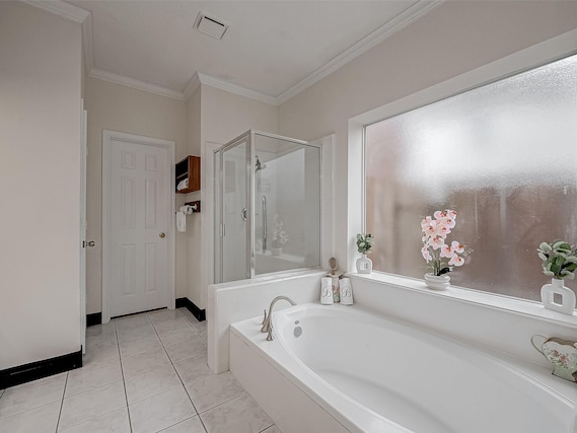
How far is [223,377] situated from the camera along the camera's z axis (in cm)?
184

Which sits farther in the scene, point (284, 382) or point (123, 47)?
point (123, 47)

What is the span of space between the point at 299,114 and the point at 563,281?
2.59 metres

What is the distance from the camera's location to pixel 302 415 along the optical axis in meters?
1.23

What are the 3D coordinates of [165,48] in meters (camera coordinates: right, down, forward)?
(-1.10, -1.51, 2.36)

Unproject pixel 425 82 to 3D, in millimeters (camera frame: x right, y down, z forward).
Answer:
(961, -939, 1832)

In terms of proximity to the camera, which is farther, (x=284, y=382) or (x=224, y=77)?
(x=224, y=77)

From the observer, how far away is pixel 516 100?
5.33 feet

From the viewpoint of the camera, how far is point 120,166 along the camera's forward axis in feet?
9.64

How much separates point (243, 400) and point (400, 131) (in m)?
2.32

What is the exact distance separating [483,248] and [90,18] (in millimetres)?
3319

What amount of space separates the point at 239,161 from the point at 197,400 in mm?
1790

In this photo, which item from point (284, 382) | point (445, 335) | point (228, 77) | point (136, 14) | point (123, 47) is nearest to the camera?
point (284, 382)

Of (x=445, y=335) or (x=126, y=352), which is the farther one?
(x=126, y=352)

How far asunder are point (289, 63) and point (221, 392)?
282 cm

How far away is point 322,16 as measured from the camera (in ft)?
6.47

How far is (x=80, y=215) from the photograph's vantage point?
6.68ft

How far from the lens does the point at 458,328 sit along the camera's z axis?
161 cm

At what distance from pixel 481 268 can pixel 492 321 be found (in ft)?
1.30

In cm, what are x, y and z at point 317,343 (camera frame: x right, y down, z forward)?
(22, 96, 198)

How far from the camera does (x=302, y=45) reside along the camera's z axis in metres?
2.30

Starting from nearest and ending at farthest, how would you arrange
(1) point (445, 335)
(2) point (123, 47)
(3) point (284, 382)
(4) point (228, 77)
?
(3) point (284, 382), (1) point (445, 335), (2) point (123, 47), (4) point (228, 77)

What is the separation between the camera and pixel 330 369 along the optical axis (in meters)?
1.90
